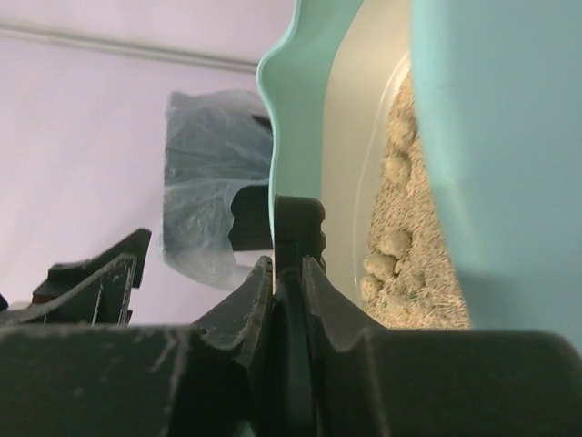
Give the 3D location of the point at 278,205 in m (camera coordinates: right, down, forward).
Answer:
(-0.007, -0.008, 0.182)

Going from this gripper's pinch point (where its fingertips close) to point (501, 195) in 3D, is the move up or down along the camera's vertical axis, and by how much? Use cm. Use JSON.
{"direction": "up", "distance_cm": 2.6}

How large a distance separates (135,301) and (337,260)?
621 mm

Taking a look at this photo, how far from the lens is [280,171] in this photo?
385mm

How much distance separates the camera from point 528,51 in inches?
4.79

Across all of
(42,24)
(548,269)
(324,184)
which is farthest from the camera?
(42,24)

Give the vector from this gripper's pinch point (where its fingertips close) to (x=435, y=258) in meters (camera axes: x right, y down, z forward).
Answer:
(0.130, 0.016, 0.169)

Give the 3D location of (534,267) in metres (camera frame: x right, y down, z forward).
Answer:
(0.080, 0.015, 0.116)

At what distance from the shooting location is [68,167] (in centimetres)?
81.4

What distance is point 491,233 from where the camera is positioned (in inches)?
4.66

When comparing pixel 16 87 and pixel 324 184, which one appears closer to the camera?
pixel 324 184

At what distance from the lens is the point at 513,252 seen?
11.7 centimetres

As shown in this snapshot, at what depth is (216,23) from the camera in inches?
29.48

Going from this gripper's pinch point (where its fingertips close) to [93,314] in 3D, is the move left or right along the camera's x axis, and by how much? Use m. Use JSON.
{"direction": "left", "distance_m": 0.182}

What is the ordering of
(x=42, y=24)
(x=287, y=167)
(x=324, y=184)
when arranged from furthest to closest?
(x=42, y=24) → (x=324, y=184) → (x=287, y=167)

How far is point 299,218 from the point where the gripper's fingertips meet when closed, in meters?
0.039

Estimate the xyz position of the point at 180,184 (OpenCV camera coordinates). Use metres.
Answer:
(-0.129, -0.042, 0.407)

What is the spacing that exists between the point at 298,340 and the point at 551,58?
5.02 inches

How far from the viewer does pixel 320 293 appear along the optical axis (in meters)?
0.100

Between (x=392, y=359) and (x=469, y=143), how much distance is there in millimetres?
108

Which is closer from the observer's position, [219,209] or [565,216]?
[565,216]

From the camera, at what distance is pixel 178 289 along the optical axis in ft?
2.861

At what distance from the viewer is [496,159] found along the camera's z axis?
0.390 feet

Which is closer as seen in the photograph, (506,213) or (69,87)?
(506,213)

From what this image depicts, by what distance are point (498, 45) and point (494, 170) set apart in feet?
0.145

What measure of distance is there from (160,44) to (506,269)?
3.074 ft

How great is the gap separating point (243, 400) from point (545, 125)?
12.8 cm
